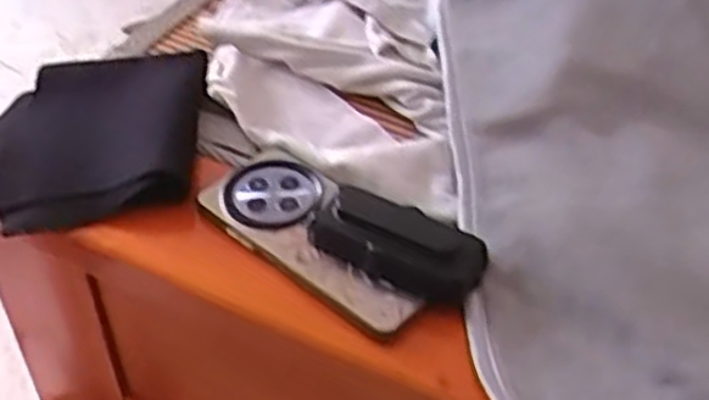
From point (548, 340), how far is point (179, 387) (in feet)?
1.015

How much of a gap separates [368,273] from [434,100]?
178mm

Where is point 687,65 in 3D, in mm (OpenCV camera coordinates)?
(246, -100, 625)

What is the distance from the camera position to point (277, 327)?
0.518 meters

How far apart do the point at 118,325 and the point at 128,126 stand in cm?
15.3

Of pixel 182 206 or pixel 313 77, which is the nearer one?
pixel 182 206

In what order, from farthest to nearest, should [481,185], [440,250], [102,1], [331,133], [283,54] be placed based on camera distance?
1. [102,1]
2. [283,54]
3. [331,133]
4. [481,185]
5. [440,250]

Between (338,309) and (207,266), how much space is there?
9.9cm

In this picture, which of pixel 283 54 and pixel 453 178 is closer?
pixel 453 178

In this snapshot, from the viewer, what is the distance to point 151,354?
0.643 metres

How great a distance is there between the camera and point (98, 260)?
56.8 centimetres

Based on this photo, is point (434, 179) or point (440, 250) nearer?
point (440, 250)

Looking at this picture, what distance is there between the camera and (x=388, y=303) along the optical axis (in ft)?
1.661

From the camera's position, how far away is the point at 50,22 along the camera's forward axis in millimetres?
1777

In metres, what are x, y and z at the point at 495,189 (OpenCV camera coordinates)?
(0.092, -0.007, 0.556)

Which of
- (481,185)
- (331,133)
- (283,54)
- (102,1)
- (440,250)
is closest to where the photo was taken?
(440,250)

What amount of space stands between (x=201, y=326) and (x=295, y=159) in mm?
133

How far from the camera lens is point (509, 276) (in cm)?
52.0

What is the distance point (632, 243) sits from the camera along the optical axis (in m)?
0.520

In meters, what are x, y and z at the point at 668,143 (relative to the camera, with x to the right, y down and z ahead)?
(0.216, -0.039, 0.583)

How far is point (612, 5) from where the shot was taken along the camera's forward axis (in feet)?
2.184

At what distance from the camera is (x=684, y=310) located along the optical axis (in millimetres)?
491

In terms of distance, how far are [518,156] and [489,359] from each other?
6.30 inches
